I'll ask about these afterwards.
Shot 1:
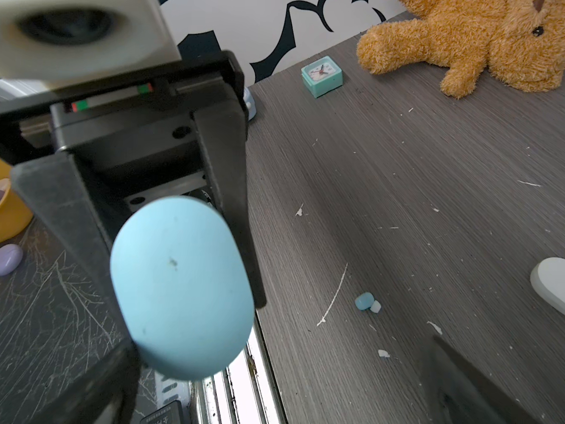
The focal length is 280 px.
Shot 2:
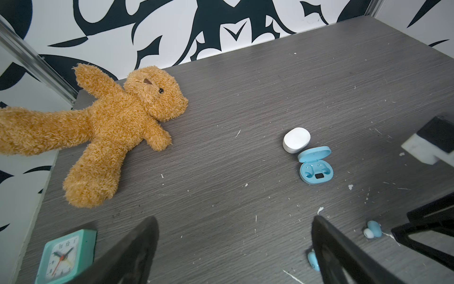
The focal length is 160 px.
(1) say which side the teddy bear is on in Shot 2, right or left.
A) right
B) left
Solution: B
